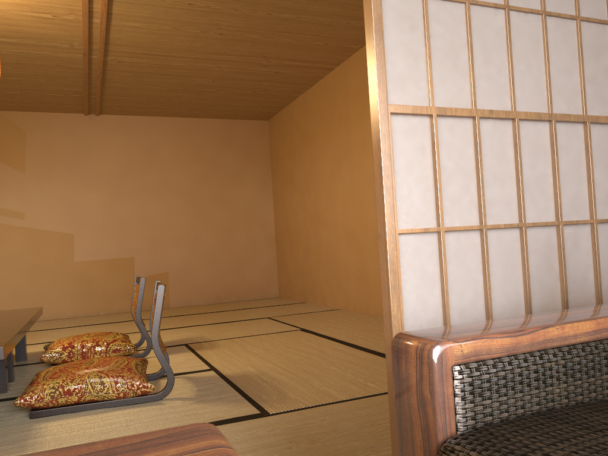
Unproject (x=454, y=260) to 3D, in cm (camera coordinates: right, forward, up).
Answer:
(77, 271, -12)

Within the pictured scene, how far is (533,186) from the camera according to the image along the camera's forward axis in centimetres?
322

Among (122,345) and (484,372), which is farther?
(122,345)

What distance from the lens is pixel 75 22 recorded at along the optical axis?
4021 millimetres

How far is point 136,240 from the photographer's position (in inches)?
264

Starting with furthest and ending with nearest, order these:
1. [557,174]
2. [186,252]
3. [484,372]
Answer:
[186,252] > [557,174] > [484,372]

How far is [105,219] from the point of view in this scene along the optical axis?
259 inches

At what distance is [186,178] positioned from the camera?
6.97 meters

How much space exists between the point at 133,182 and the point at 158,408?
190 inches

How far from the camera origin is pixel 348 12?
413cm

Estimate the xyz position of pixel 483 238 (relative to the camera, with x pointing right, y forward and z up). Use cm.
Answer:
(46, 135, 0)

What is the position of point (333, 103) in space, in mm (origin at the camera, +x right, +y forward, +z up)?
(307, 5503, 1417)

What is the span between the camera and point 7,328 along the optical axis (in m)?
2.74

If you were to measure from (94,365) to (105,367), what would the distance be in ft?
0.28

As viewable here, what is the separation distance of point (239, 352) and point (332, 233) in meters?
2.42

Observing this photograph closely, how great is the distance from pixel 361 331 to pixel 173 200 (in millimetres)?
3721

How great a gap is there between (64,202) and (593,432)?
6.62 m

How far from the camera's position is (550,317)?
944 millimetres

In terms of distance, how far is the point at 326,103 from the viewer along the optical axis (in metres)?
5.65

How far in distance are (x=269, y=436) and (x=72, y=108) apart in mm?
5582

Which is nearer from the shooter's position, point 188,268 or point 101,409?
point 101,409

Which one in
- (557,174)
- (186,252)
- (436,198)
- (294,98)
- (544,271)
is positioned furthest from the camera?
(186,252)

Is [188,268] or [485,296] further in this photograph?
[188,268]
